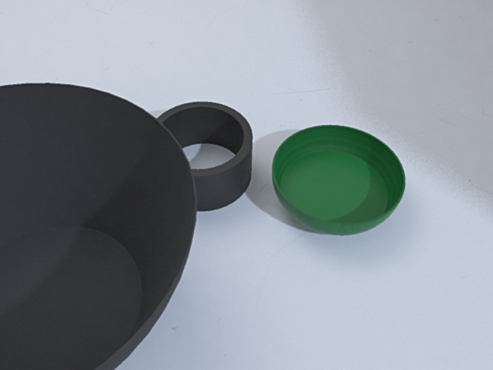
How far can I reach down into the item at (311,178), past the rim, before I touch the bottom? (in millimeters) 26
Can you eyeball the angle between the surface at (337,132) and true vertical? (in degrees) 7
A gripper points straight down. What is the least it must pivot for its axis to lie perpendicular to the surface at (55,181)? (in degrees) 64
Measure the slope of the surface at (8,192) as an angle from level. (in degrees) 63
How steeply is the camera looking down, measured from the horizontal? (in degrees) 50
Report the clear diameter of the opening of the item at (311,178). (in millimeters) 110
